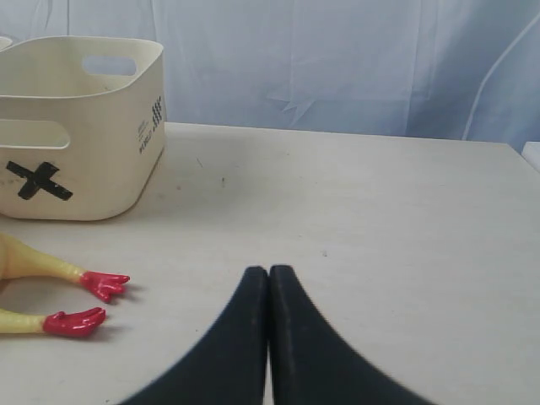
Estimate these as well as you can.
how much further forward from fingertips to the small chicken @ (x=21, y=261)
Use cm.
22.0 centimetres forward.
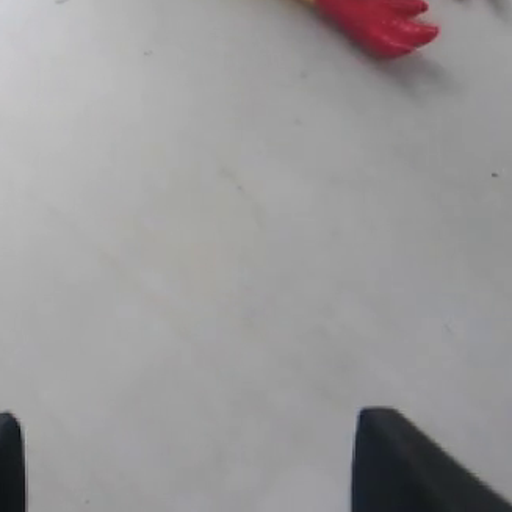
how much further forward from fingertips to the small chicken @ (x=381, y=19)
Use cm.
19.8 centimetres forward.
